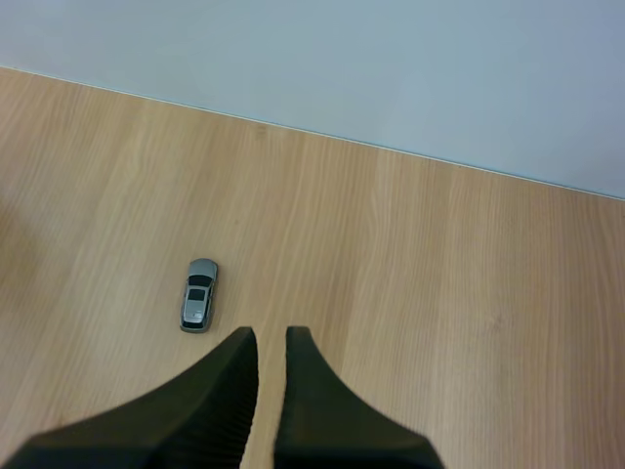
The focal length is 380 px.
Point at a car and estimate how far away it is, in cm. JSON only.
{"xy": [196, 315], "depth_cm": 33.1}
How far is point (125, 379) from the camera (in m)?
0.330
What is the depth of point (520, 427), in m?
0.339
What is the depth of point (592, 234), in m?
0.406
